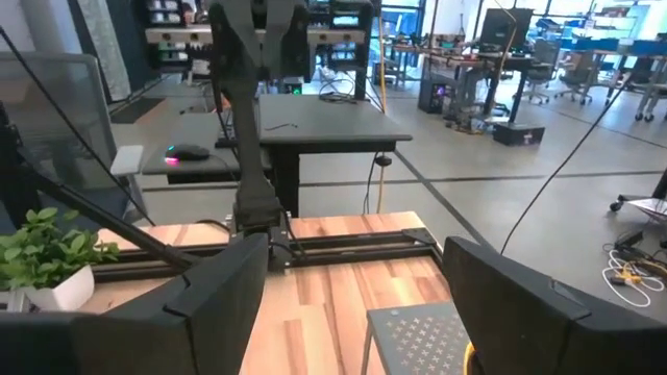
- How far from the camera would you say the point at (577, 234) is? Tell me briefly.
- The distance from the camera to the point at (577, 234) is 2.42m.
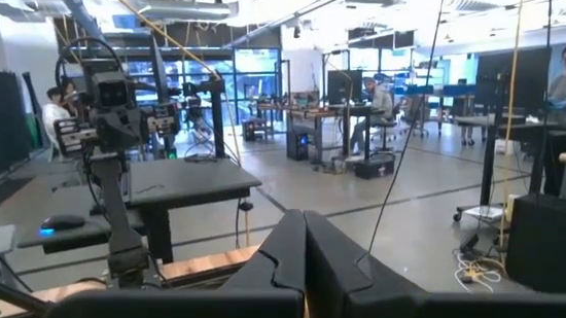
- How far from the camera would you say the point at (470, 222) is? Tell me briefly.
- The distance from the camera to the point at (470, 222) is 3.15m.
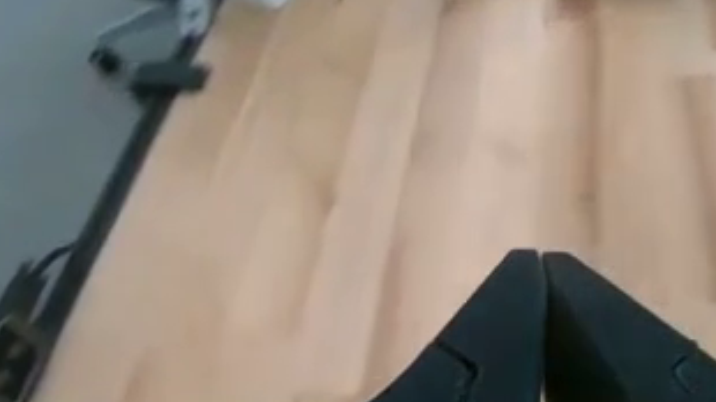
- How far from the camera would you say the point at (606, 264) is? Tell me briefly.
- The distance from the camera to the point at (606, 264) is 0.47m.
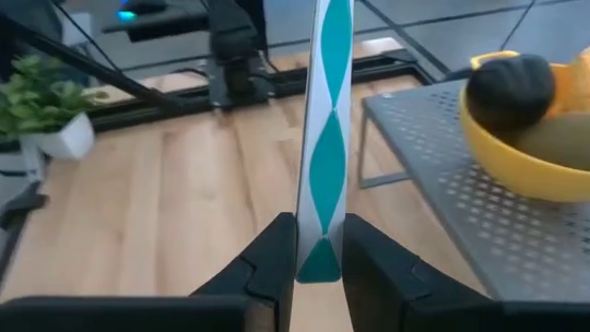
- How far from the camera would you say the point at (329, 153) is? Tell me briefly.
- The distance from the camera to the point at (329, 153) is 0.10m.
